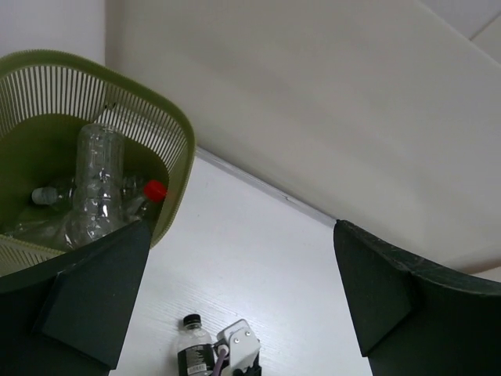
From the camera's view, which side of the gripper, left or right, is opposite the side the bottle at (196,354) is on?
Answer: right
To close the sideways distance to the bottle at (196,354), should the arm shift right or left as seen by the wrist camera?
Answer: left
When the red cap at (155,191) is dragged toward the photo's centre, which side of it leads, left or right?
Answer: right
